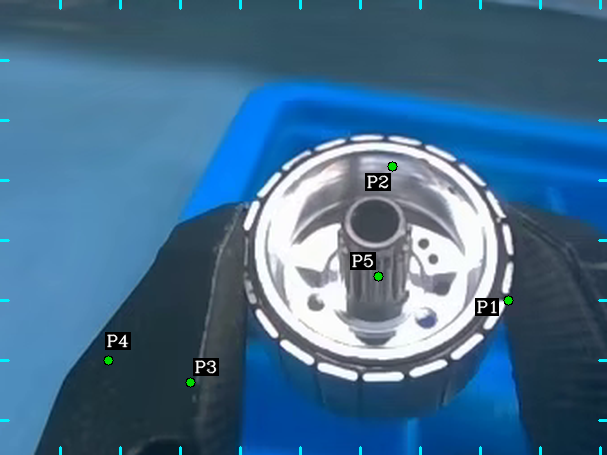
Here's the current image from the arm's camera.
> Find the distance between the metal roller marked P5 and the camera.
8.7 cm
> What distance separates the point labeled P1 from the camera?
9.7 cm
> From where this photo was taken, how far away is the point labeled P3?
6.6 cm
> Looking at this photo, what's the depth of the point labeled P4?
7.0 cm
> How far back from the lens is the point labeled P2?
9.9 cm
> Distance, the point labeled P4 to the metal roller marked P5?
3.4 cm
